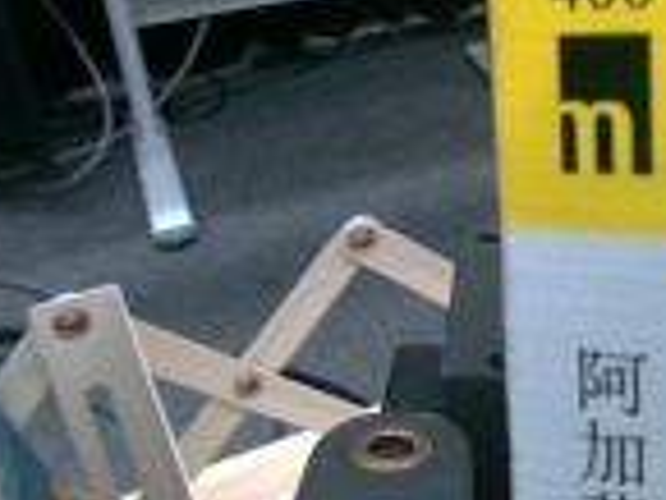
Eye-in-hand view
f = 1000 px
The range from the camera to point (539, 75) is 61 mm.
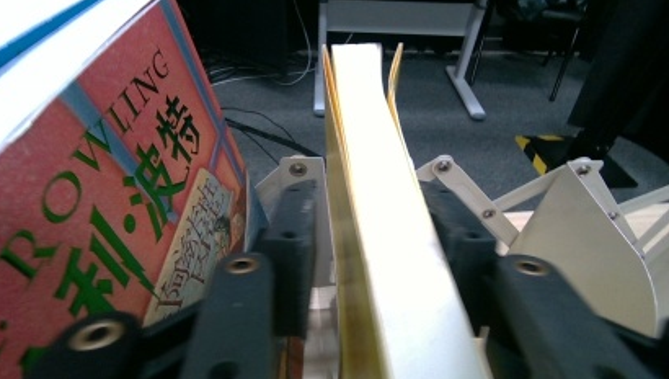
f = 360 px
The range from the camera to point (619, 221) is 242 mm.
